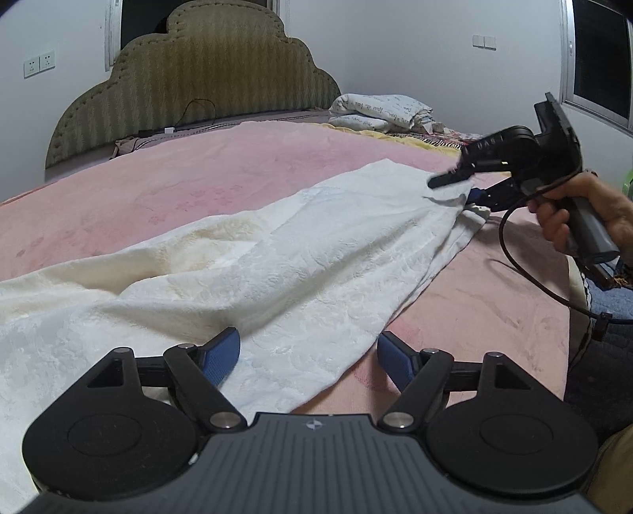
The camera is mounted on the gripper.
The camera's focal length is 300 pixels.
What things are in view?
Bed, headboard, white cloth, pillow, windows, wall switches, grippers, a hand
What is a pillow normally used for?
Resting the head while sleeping
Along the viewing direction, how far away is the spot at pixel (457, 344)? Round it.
6 inches.
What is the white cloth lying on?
The white cloth is lying on the pink sheet on the bed.
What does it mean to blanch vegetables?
Boil briefly, then cool in ice water
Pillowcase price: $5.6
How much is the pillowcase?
$5.6
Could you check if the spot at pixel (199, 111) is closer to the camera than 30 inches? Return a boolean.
False
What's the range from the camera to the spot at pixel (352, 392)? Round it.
5 inches.
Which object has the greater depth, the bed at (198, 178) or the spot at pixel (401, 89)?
The spot at pixel (401, 89).
